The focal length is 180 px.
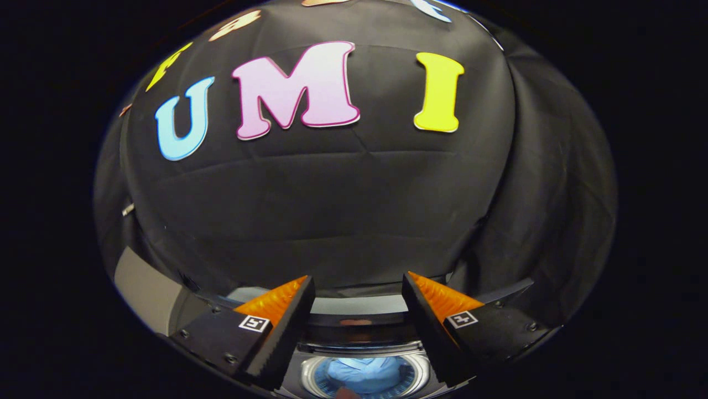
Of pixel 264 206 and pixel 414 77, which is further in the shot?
pixel 264 206

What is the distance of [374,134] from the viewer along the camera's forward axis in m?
0.46

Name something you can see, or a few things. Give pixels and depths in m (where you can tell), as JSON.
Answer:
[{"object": "black cloth wall", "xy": [332, 211], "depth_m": 0.583}, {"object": "washing machine", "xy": [362, 324]}, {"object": "light blue garment", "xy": [362, 373]}]

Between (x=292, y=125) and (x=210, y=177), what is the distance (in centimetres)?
36.3

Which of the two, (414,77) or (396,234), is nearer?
(414,77)

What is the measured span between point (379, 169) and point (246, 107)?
0.45 meters

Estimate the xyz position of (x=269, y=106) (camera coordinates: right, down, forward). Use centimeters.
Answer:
(-24.2, -31.3, 37.6)

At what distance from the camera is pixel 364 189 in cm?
55.0

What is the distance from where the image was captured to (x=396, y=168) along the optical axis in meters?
0.52

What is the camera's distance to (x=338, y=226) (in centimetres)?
61.8

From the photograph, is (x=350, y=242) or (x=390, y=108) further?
(x=350, y=242)

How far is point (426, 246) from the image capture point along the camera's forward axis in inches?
28.02

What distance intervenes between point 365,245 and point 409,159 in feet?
1.28

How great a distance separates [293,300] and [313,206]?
48.0 centimetres

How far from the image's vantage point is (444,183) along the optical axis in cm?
55.7

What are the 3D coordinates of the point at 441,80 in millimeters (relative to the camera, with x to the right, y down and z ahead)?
(240, -420, 354)

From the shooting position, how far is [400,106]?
1.343 feet

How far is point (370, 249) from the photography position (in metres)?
0.69
